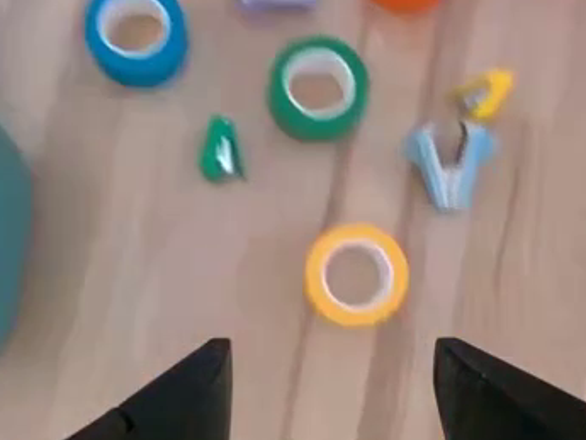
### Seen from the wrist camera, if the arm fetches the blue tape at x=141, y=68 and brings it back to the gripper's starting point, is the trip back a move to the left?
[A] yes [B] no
[B] no

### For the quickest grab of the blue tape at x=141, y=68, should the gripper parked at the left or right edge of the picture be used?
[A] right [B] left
[B] left

